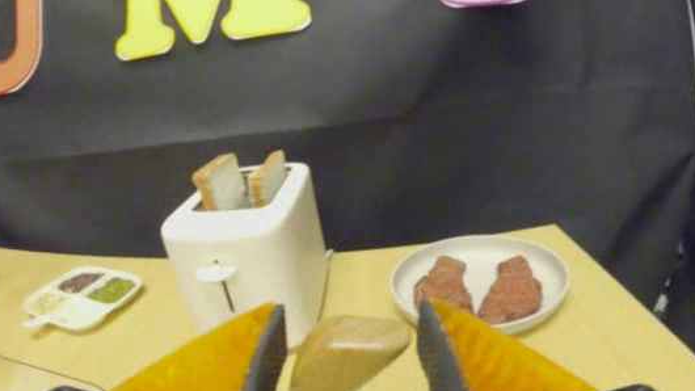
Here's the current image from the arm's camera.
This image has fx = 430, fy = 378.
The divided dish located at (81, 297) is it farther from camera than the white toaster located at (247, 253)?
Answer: yep
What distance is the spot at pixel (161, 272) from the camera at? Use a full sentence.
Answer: The spot at pixel (161, 272) has a depth from the camera of 59.5 centimetres.
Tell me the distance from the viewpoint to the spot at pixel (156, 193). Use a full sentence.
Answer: From the lens, the spot at pixel (156, 193) is about 69.2 centimetres away.
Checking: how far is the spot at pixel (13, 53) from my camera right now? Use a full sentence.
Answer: The z-distance from the camera to the spot at pixel (13, 53) is 60.5 centimetres.
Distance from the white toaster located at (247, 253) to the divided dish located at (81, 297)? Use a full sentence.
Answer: The distance of the divided dish located at (81, 297) from the white toaster located at (247, 253) is about 33.9 centimetres.
